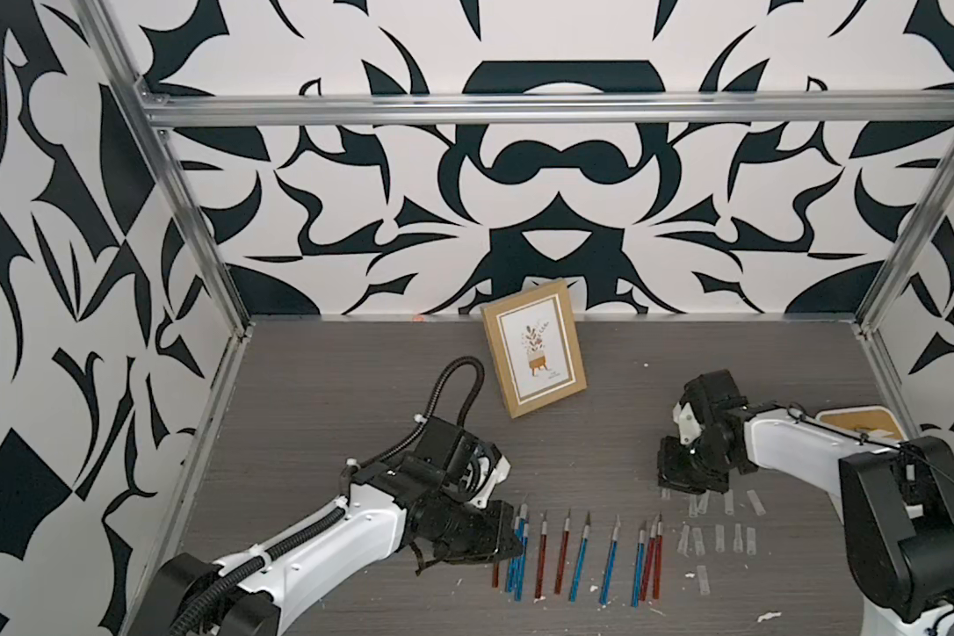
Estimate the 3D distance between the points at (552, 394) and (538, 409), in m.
0.04
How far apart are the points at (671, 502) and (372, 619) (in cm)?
45.6
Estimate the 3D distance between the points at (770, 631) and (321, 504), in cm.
62.4
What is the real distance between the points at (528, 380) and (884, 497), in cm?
61.4
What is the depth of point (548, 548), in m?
0.95
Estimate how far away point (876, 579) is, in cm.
55.2
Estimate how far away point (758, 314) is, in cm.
128.0
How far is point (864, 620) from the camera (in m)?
0.62
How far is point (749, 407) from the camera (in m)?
0.78
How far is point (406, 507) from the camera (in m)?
0.62
